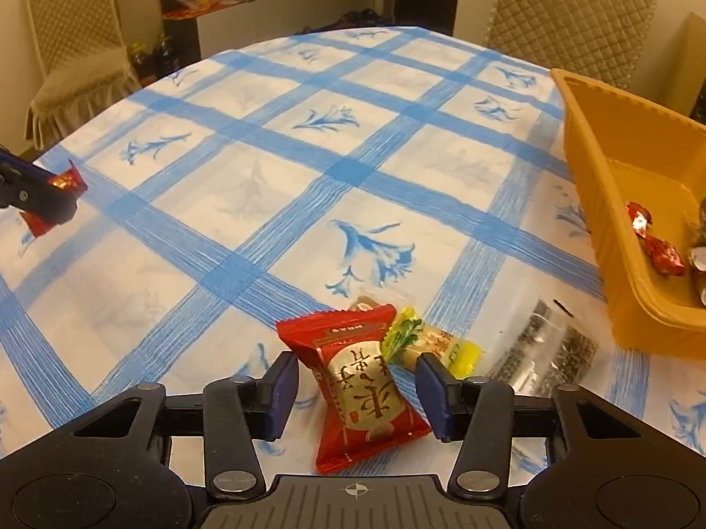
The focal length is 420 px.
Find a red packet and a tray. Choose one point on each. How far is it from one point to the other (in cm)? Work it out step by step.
Red packet: at (371, 417), depth ≈ 15.7 cm
Tray: at (629, 149), depth ≈ 33.4 cm
Gap in the image plane ≈ 31.5 cm
Depth gap = 33.4 - 15.7 = 17.7 cm
Total distance = √(gap in the image plane² + depth gap²) = √(31.5² + 17.7²) = 36.1 cm
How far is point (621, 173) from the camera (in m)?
0.331
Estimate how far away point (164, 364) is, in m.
0.191
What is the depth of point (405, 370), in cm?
19.5
